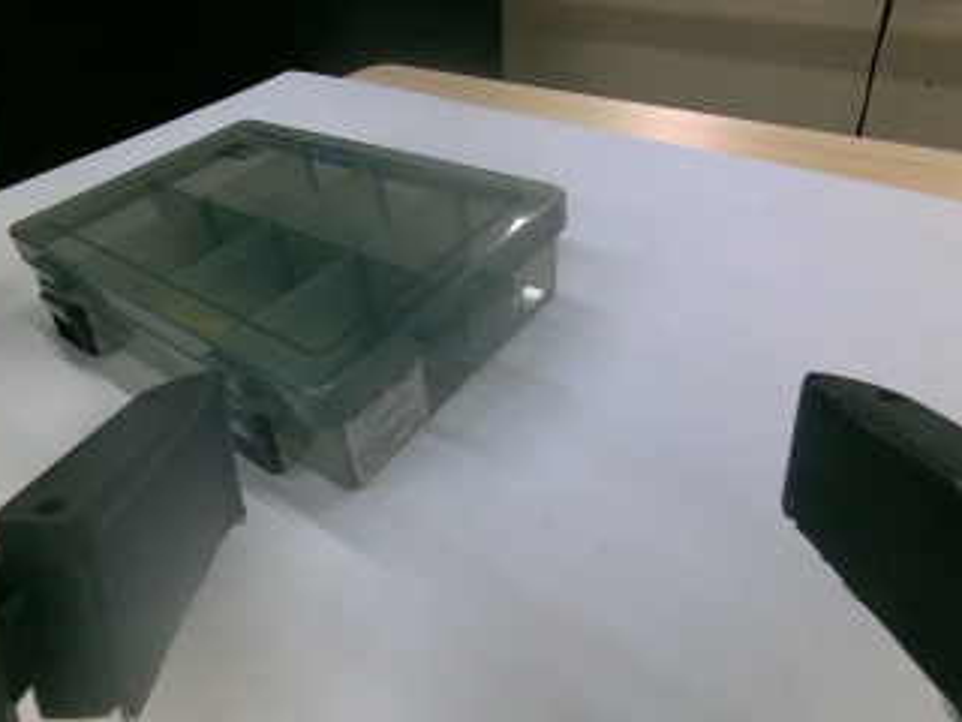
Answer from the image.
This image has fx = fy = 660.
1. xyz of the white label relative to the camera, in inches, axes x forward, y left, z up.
(8.3, 0.7, -0.8)
